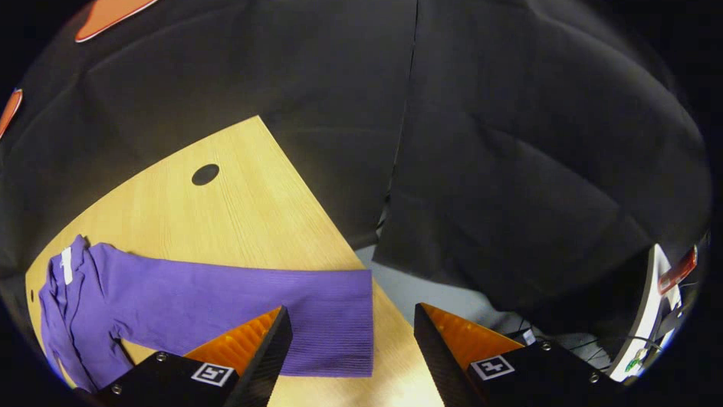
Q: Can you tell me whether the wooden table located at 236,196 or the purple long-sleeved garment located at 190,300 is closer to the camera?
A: purple long-sleeved garment
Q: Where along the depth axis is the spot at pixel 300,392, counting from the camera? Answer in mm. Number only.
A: 164
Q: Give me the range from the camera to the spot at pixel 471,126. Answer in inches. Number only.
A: 22.4
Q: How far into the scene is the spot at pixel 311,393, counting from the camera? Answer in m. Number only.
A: 0.165
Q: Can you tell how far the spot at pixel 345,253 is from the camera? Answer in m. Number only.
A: 0.276
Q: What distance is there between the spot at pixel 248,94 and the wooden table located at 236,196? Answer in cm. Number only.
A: 25.2
